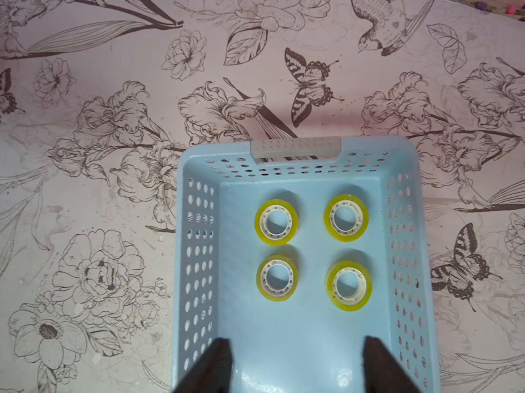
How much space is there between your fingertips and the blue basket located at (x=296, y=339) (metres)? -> 0.211
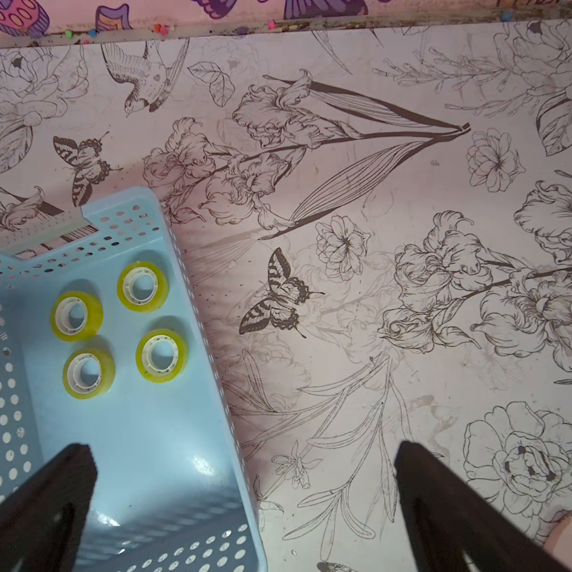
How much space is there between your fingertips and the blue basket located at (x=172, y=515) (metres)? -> 0.270
